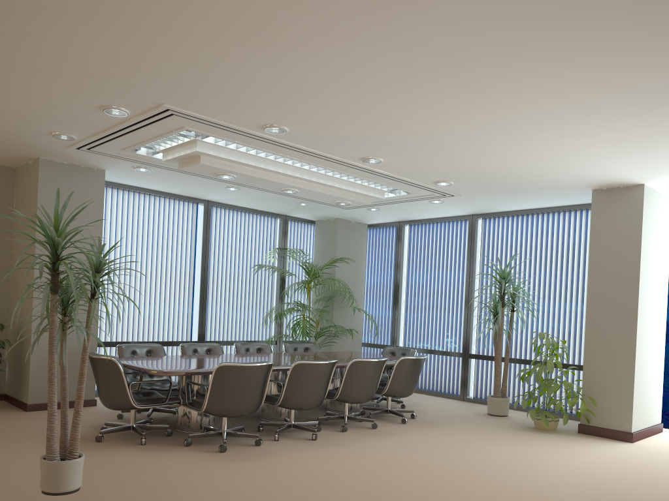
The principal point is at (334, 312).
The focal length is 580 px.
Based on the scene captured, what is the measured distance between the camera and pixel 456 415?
7.99 metres

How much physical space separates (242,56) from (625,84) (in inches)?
103

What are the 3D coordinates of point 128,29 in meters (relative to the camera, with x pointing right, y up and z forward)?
(-1.25, 1.72, 3.50)

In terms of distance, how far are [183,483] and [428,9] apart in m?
3.66

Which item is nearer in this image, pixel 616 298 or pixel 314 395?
pixel 314 395

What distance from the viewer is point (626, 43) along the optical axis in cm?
337

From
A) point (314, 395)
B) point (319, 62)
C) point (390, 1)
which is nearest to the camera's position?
point (390, 1)

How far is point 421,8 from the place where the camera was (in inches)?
122

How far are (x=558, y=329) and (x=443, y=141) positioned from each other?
419 centimetres

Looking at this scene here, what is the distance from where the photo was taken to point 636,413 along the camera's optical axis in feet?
22.5

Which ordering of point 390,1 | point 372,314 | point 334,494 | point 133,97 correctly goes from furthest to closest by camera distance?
point 372,314, point 133,97, point 334,494, point 390,1

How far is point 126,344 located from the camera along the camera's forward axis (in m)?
6.91

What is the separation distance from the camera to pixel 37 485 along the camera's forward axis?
4.25 m

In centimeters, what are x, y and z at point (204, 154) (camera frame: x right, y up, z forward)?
(-136, 163, 599)

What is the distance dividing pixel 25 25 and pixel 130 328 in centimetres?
551

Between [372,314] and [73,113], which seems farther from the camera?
[372,314]

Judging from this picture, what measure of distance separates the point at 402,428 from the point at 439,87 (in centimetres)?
412

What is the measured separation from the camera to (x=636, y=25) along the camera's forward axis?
3164mm

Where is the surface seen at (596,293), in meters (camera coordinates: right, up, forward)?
(3.22, 0.22, 7.10)

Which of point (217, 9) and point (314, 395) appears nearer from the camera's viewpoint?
point (217, 9)

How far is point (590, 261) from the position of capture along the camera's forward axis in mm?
7154

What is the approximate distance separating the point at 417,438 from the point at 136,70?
14.9 feet

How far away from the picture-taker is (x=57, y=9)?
329 centimetres
